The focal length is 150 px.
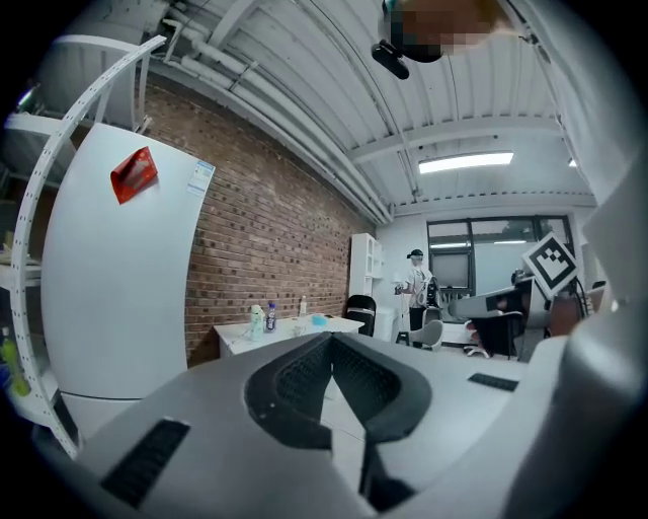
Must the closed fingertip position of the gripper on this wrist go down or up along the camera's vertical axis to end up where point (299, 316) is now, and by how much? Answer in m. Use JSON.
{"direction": "down", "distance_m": 0.559}

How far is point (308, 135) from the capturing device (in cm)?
131.7

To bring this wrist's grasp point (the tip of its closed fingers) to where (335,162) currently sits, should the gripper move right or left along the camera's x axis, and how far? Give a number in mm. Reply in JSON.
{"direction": "right", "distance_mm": 92}

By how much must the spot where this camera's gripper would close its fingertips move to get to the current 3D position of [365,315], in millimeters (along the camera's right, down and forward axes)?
(508, 728, 1894)

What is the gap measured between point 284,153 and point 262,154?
0.29 m

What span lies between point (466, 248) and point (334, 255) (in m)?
2.78

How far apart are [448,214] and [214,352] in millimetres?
4146

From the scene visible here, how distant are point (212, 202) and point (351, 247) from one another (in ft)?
6.34

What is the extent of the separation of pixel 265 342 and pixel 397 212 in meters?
3.42

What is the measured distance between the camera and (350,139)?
1677 mm

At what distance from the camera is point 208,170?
1.394ft

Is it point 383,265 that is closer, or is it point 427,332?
point 427,332

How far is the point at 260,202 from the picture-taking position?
48.37 inches

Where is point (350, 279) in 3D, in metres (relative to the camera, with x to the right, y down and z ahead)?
(0.355, 0.309, 2.300)

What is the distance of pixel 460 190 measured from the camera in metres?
2.20

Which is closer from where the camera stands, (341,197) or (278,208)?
(278,208)

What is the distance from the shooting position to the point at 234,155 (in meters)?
1.00

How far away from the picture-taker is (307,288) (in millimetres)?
1672

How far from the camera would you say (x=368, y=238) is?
229.7cm

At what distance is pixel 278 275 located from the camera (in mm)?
1380

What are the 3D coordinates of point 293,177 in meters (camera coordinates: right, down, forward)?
(-0.371, -0.877, 1.524)

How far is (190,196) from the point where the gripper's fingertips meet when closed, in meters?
0.60

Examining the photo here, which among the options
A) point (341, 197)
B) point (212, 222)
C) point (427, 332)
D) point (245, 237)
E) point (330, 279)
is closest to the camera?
point (212, 222)

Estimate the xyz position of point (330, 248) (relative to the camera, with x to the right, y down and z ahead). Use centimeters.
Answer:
(4.2, -13.5, 204.0)

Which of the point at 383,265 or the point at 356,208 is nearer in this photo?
the point at 356,208

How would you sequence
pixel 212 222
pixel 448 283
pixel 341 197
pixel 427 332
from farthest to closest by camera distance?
pixel 448 283
pixel 341 197
pixel 427 332
pixel 212 222

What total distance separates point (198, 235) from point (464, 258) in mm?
4050
